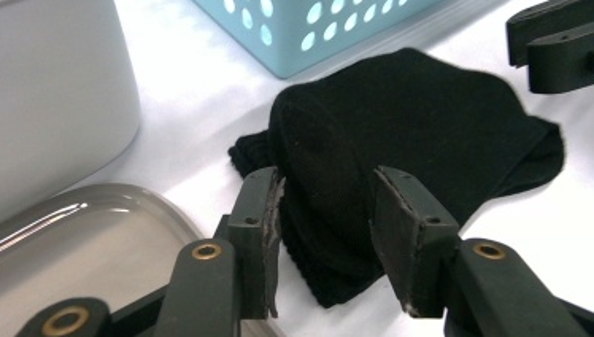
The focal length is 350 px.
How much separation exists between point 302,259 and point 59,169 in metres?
0.09

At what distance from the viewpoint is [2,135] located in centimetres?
9.5

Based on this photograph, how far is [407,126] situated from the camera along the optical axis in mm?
168

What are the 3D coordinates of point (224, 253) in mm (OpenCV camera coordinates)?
(-14, 17, 67)

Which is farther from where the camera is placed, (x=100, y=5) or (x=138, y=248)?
(x=138, y=248)

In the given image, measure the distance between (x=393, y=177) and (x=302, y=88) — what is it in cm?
8.9

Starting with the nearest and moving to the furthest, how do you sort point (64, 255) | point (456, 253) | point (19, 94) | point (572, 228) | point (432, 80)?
point (456, 253)
point (19, 94)
point (64, 255)
point (572, 228)
point (432, 80)

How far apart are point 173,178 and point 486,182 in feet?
0.44

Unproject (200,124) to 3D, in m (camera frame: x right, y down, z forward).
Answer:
(-0.044, -0.020, 0.159)

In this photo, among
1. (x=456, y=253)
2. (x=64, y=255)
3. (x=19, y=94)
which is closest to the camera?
(x=456, y=253)

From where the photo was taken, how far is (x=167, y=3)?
0.668 ft

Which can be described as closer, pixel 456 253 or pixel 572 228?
pixel 456 253

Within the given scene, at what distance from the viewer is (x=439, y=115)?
0.570 ft

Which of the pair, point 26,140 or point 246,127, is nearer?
point 26,140

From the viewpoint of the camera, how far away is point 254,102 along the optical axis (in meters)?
0.17

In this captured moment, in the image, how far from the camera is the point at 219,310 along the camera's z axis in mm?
52

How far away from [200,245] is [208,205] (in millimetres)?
70

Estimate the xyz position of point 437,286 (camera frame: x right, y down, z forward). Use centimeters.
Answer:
(3.0, 2.6, 7.4)

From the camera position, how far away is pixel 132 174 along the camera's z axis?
0.14 meters

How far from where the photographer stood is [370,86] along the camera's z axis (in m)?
0.18

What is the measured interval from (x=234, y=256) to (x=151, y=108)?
0.12m

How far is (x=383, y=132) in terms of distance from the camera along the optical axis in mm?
164

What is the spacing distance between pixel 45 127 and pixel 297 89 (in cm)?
10.0
